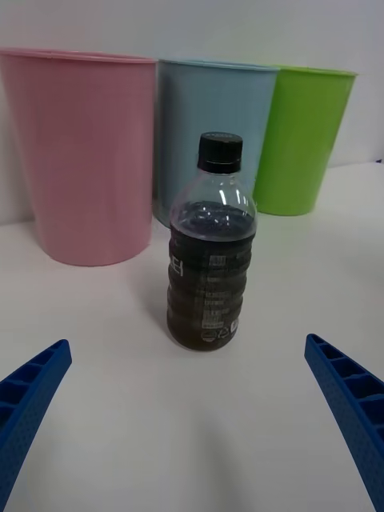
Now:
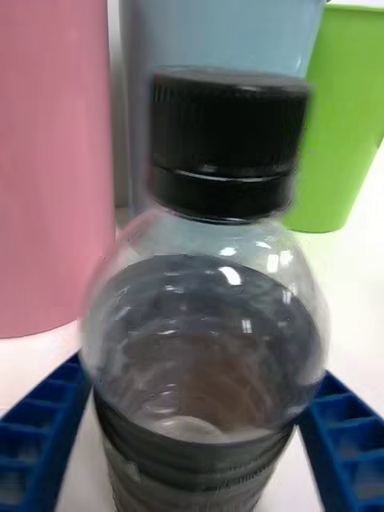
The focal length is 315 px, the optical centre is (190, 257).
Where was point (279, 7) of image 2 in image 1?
[246, 81]
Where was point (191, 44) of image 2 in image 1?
[200, 99]
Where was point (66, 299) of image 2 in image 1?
[127, 243]
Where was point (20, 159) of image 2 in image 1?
[115, 161]
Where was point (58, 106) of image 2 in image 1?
[134, 135]
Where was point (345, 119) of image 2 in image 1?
[301, 137]
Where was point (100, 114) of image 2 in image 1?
[151, 138]
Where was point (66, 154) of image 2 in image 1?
[135, 159]
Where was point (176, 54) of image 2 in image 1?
[191, 104]
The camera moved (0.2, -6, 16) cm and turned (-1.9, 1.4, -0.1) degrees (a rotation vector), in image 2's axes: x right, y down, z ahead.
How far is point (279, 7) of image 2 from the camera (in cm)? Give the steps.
Match in image 1: (246, 81)
Lens distortion: small
With the camera's turn undone = (246, 81) rotated by (1.9, -1.4, 0.1) degrees = (239, 68)
Parallax in y = 68 - 7 = 61 px
Pixels from centre = 68 - 257 = -189 px
Depth = (focal length * move down - pixels from centre * move ahead) / parallax = (315 * (-6) - (-189) * 16) / 61 = (-1890 - (-3024)) / 61 = 1134 / 61 = 18.6 cm
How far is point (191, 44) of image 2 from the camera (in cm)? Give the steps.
Match in image 1: (200, 99)
Lens distortion: small
With the camera's turn undone = (200, 99) rotated by (1.9, -1.4, 0.1) degrees = (193, 86)
Parallax in y = 86 - 44 = 42 px
Pixels from centre = 86 - 257 = -171 px
Depth = (focal length * move down - pixels from centre * move ahead) / parallax = (315 * (-6) - (-171) * 16) / 42 = (-1890 - (-2736)) / 42 = 846 / 42 = 20.1 cm
